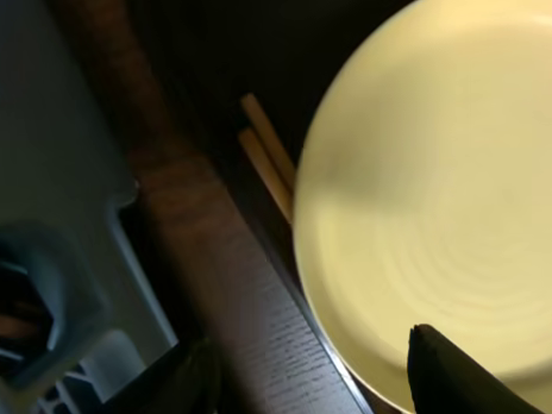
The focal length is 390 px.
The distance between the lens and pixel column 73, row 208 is 12.8 centimeters.
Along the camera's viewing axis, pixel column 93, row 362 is 11.5 centimeters out.
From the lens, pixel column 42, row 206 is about 11.5 centimeters away.
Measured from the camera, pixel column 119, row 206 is 15.4 centimeters away.
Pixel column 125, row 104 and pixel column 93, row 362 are 10.5 centimeters apart.
